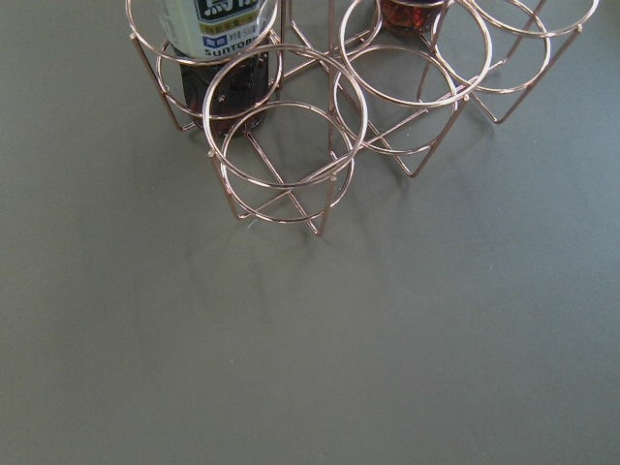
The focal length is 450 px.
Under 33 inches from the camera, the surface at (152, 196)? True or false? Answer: True
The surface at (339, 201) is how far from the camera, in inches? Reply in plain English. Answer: Roughly 13.9 inches.
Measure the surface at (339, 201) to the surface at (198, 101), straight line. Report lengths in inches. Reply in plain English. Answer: It comes to 5.0 inches.
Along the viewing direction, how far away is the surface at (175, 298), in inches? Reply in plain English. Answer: It's about 12.9 inches away.
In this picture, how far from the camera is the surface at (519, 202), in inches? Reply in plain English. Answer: Maybe 14.1 inches.
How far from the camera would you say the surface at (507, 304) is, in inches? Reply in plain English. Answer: Close to 13.2 inches.
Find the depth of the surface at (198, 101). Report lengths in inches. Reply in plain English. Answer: Somewhere near 12.5 inches.
